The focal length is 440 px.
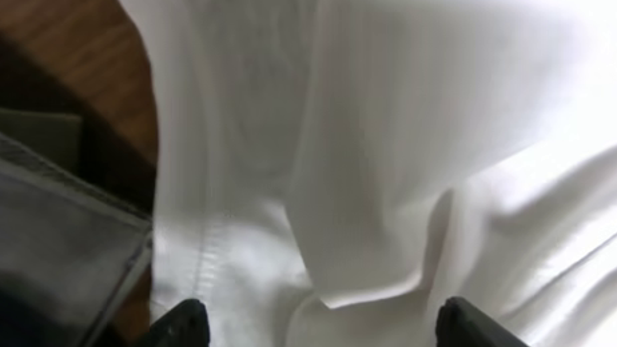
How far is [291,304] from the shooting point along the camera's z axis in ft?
0.49

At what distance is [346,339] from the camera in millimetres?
147

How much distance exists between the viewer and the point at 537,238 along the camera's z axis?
0.13 meters

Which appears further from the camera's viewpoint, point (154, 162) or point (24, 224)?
point (154, 162)

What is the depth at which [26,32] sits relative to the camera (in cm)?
15.2

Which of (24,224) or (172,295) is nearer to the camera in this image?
(24,224)

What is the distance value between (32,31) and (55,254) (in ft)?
0.26

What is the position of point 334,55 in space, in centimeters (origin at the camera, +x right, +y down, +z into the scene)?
(0.8, -3.7, 13.4)

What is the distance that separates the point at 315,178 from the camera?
0.14 metres

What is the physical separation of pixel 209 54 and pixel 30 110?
0.07 metres

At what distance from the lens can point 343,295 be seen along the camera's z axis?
0.466ft

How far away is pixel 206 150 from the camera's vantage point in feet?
0.48

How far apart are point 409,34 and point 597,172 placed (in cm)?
7.0

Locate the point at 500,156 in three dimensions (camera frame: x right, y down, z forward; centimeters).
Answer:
(5.8, -0.5, 12.9)

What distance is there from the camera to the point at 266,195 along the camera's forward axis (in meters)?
0.15

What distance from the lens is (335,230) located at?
0.462 feet

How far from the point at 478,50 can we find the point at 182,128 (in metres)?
0.10

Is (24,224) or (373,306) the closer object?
(24,224)

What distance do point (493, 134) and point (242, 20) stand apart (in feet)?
0.28

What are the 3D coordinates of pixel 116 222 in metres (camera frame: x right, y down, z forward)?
(-0.057, 0.014, 0.131)
